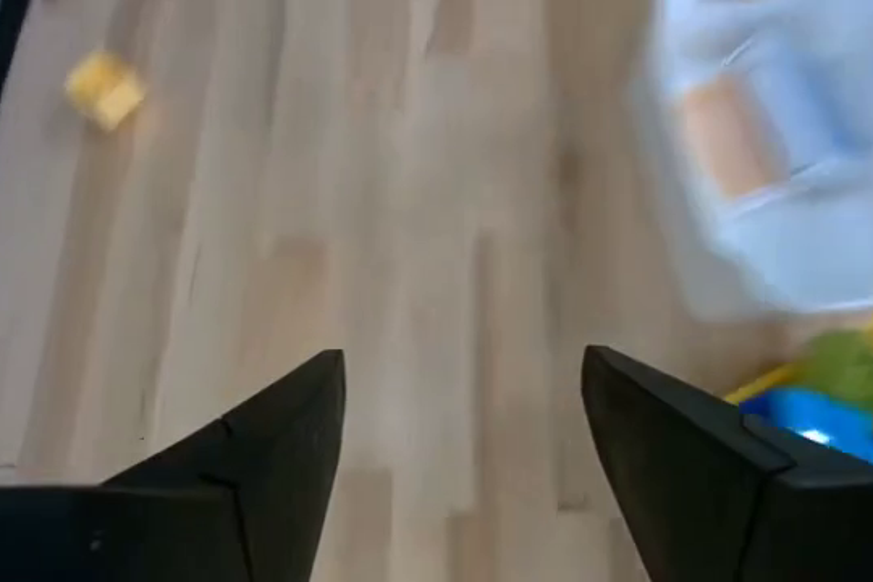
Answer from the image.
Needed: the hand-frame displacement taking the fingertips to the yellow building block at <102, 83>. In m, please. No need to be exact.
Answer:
0.21 to the left, 0.06 up, 0.25 forward
